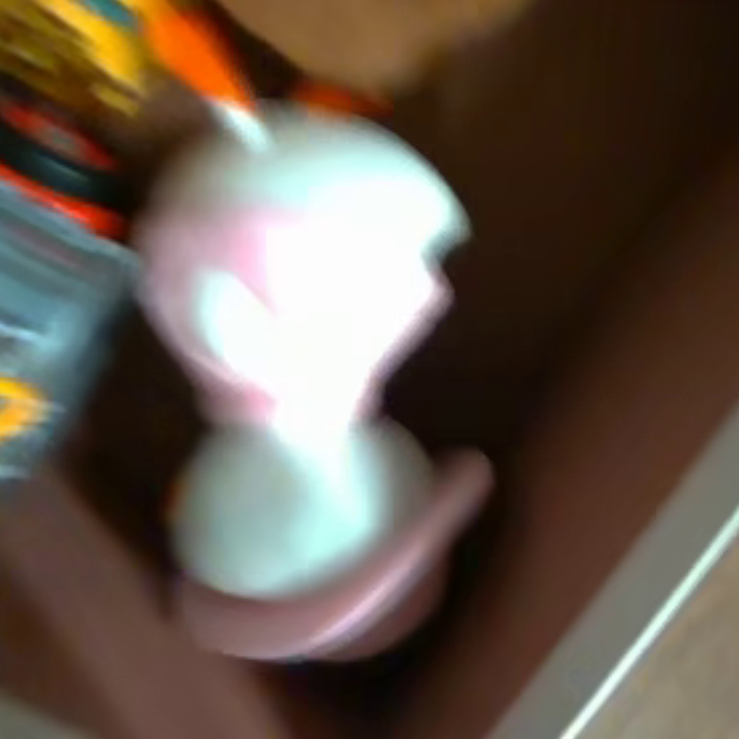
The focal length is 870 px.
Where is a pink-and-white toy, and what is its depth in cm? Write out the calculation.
Position in the image: (301, 227)
Edge pixels: (290, 111), (341, 656)
Span in the image = √((341 - 290)² + (656 - 111)²) = 547 px
True span ≈ 10.0 cm
Distance = focal length · true span / span in the image = 870 · 10.0 / 547 = 15.9 cm
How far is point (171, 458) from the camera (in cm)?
20.6
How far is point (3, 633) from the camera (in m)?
0.138
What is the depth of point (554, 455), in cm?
17.4
